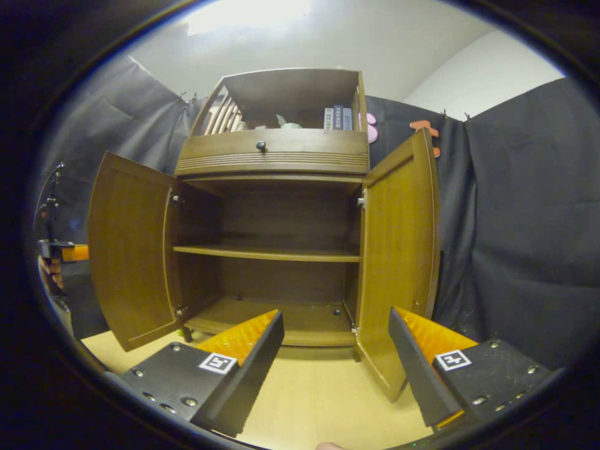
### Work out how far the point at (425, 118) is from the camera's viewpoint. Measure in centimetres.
87.7 centimetres or so.

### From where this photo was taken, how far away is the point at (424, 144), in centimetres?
Maybe 19.6 centimetres.

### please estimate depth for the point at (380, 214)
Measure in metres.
Estimated at 0.365 metres.

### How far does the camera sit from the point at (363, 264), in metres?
About 0.450 metres from the camera.

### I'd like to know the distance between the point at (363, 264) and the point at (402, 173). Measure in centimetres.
That's roughly 27.1 centimetres.

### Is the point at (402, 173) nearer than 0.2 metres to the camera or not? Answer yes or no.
No.

